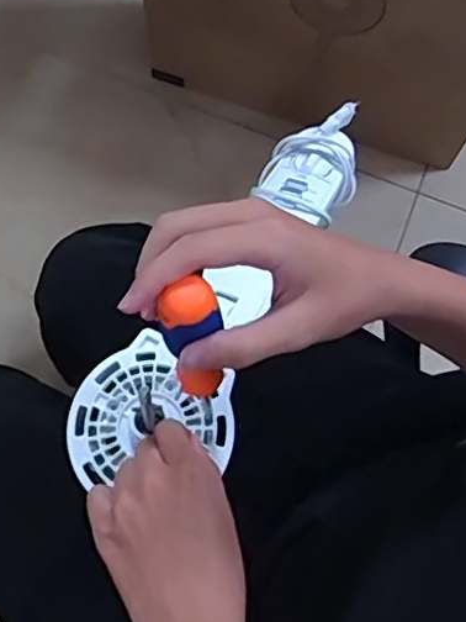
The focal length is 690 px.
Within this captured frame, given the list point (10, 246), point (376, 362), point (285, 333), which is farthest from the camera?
point (10, 246)

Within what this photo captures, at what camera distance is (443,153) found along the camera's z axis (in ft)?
4.008

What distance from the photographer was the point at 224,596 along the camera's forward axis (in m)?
0.412

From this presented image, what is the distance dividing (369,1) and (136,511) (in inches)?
30.67

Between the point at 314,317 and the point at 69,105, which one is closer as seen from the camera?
the point at 314,317

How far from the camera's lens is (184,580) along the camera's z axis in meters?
0.412

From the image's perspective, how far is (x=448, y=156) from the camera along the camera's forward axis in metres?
1.228

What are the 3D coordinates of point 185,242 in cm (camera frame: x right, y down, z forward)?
(-2.4, -3.5, 34.4)

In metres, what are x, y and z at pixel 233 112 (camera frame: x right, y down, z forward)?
(0.002, -0.373, 1.256)

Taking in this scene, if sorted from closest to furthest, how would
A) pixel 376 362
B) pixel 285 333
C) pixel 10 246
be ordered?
pixel 285 333
pixel 376 362
pixel 10 246

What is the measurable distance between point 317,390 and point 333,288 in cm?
27.9

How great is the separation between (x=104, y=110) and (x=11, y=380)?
76.2cm

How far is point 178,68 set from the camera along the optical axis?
48.34 inches

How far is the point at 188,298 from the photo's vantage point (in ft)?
1.127

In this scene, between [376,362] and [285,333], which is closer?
[285,333]

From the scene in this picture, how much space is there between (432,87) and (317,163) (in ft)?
1.428

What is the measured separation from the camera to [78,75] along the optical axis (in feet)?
4.327

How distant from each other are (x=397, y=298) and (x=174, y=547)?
186 mm

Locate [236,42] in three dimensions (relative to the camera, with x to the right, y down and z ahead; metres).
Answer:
(0.007, -0.457, 1.117)

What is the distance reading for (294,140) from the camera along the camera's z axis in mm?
758

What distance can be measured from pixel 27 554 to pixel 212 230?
0.408 metres

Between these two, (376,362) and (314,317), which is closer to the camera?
(314,317)

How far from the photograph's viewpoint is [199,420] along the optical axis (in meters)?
0.520
